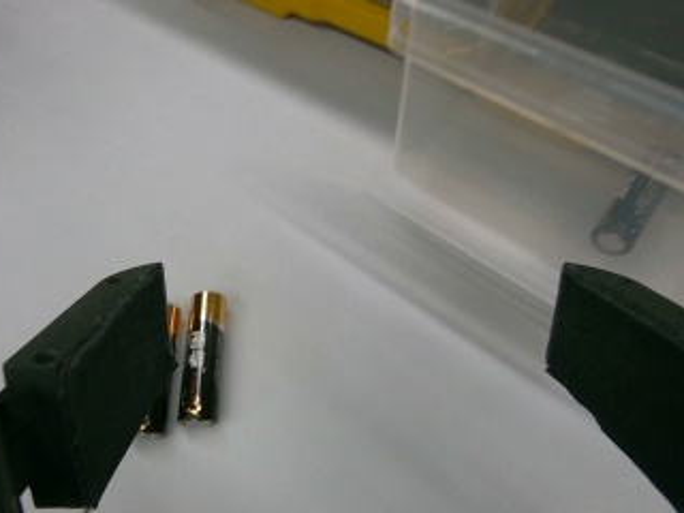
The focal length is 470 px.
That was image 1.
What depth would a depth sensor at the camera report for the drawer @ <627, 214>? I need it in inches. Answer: 8.4
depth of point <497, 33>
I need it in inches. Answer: 4.6
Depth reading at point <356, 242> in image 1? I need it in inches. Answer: 8.1
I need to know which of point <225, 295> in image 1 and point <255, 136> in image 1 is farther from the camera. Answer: point <255, 136> in image 1
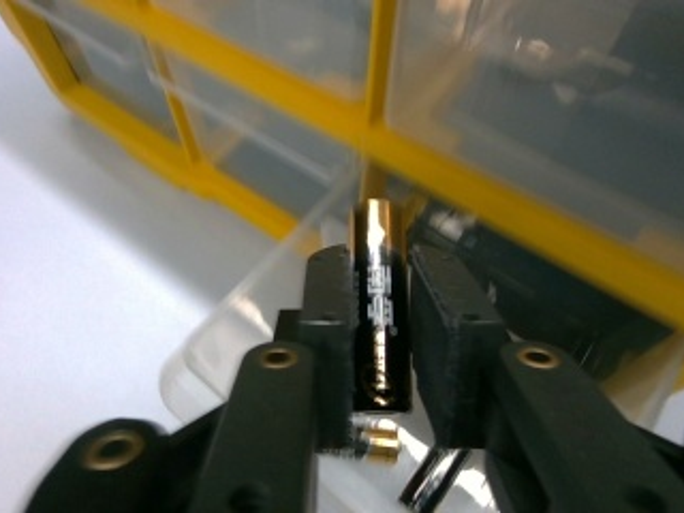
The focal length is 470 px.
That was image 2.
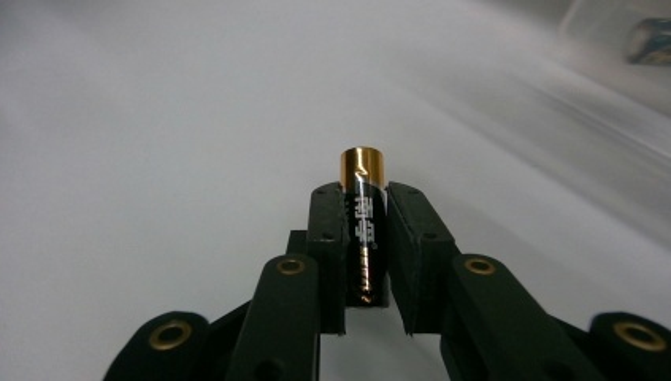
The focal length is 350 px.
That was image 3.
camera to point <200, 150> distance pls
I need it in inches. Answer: 6.1
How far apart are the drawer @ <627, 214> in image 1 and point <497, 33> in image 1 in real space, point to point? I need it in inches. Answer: 5.3
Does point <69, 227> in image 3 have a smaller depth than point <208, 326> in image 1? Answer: yes
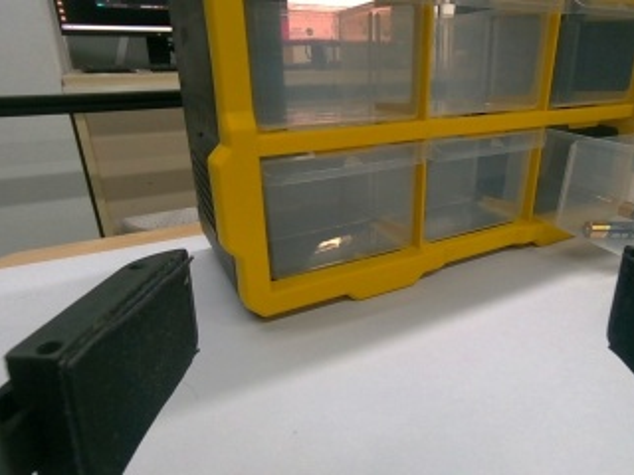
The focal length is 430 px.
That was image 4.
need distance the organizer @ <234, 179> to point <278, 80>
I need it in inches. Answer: 2.4
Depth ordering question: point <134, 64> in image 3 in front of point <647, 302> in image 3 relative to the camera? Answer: no
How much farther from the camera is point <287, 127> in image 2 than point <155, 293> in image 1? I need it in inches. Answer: 3.7
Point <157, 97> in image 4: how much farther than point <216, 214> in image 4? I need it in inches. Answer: 29.3
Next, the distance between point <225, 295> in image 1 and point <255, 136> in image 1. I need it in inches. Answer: 3.6
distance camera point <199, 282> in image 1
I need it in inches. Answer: 7.7
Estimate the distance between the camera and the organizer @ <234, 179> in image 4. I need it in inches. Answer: 9.4
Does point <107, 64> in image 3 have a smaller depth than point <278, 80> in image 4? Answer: yes
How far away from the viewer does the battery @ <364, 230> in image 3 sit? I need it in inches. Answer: 3.5
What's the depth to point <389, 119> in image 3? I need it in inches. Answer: 5.9
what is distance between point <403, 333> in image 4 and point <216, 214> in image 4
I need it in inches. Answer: 5.3
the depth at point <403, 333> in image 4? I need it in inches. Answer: 10.6
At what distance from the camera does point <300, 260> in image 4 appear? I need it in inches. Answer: 11.5
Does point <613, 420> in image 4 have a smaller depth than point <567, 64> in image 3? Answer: no
